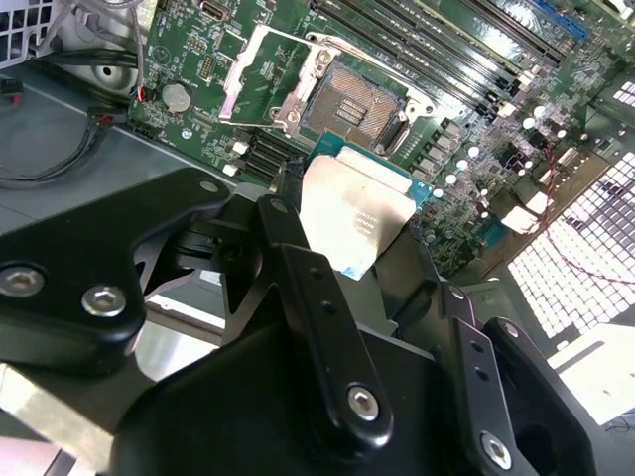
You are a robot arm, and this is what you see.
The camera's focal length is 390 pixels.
What is the depth value of the cpu cover at (260, 80), in millimetres? Roughly is fine.
270
What is the depth value of point (278, 106), in millimetres? Roughly is fine.
280
What is the depth value of point (264, 224), in millimetres? Roughly is fine.
102
What is the depth value of point (54, 50), in millimetres? Roughly is fine.
276
What is the depth value of point (30, 20), in millimetres? Roughly is fine.
240
What is the depth value of point (258, 380), in millimetres? Roughly is fine.
66
